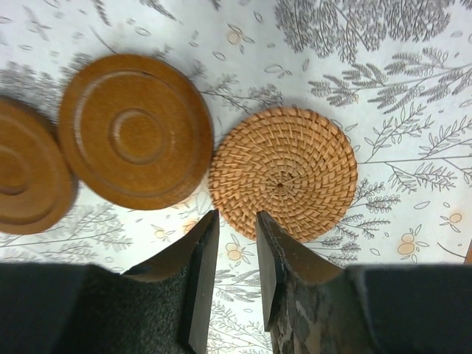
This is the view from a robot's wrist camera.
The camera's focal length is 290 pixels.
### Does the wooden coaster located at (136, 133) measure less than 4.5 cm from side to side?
no

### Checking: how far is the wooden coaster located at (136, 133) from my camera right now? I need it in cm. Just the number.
20.0

